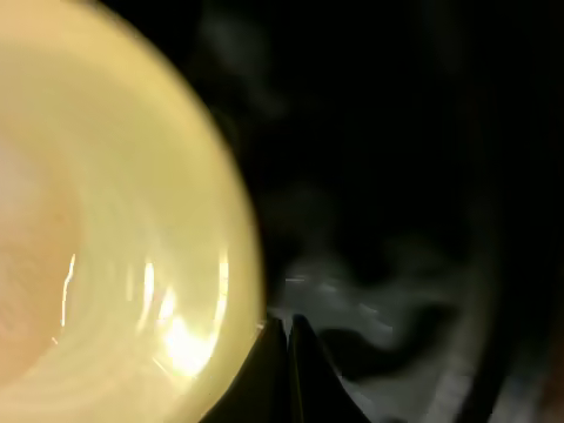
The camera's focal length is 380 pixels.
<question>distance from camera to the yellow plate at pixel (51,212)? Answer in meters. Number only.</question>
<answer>0.128</answer>
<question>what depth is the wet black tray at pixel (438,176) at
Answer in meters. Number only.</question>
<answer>0.127</answer>
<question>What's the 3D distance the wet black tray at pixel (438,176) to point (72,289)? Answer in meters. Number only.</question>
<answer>0.130</answer>
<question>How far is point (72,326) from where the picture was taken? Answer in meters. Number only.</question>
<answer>0.131</answer>
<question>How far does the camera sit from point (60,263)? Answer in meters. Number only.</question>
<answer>0.130</answer>
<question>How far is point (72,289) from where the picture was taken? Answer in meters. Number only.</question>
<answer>0.130</answer>
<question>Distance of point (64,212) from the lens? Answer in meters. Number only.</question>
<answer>0.128</answer>
